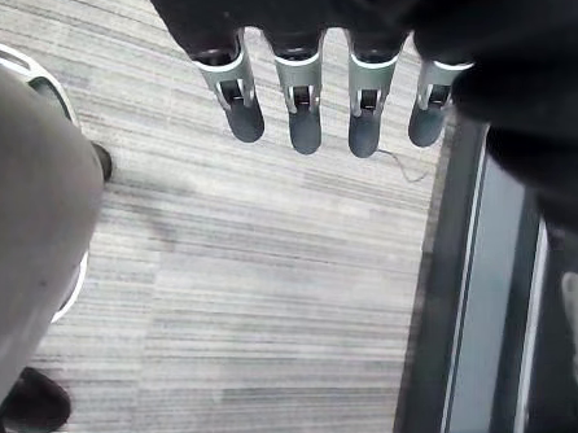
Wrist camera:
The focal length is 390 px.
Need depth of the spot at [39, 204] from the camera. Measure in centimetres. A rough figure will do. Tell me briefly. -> Approximately 17cm.
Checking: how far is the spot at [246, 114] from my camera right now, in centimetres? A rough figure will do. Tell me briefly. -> 15cm or so.
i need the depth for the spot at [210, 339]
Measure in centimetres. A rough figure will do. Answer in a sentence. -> That's 61cm.
